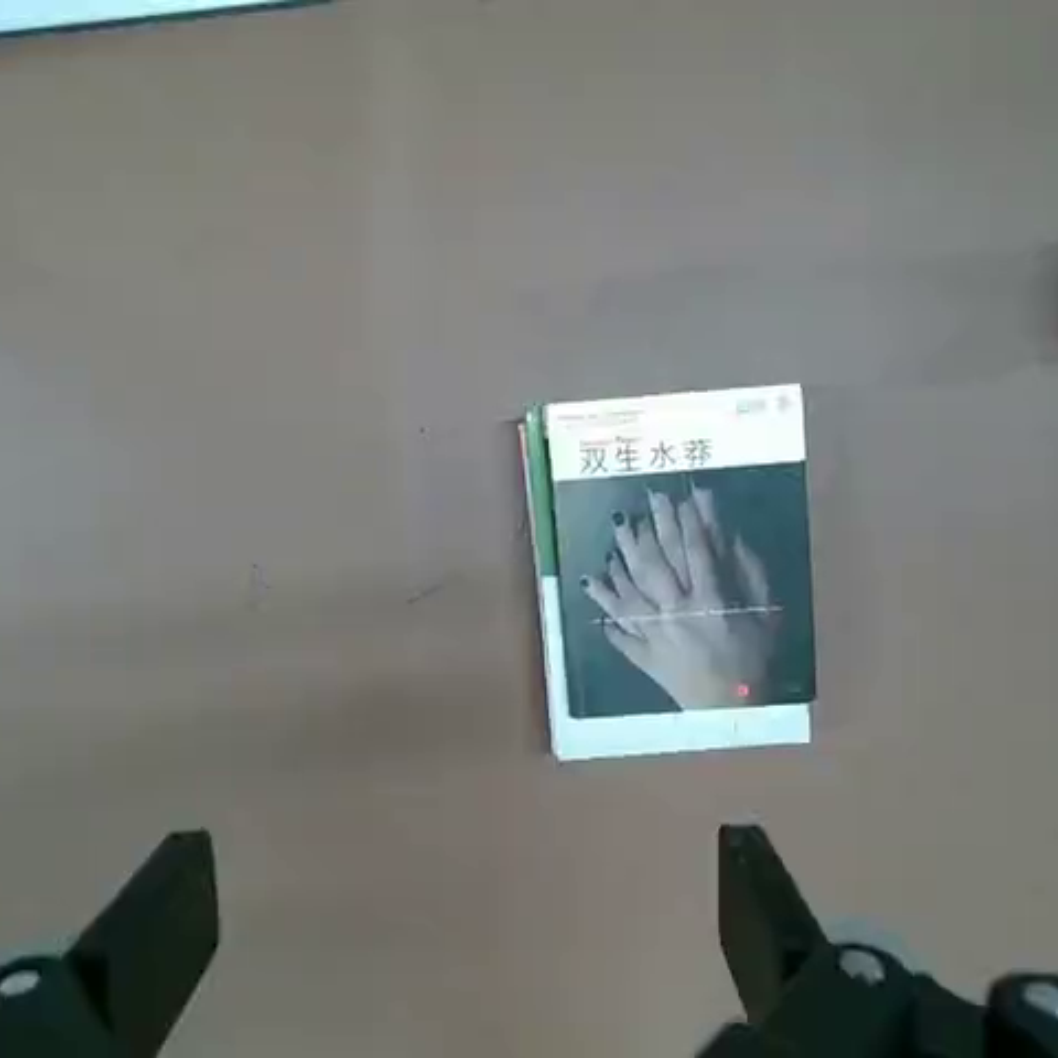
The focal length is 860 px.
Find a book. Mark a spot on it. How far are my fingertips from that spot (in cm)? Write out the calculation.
Where the fingertips would meet: at (474, 831), depth ≈ 15.6 cm
Book: at (666, 501), depth ≈ 55.7 cm
Forward = object depth − fingertip depth = 55.7 − 15.6 = 40.1 cm
Right of the fingertips ≈ 10.4 cm
Down from the fingertips ≈ -7.5 cm
Straight-line distance = √(forward² + right² + down²) = √(40.1² + 10.4² + (-7.5)²) = 42.1 cm
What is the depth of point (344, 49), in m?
0.594
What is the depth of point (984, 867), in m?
0.626
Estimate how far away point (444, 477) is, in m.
0.613
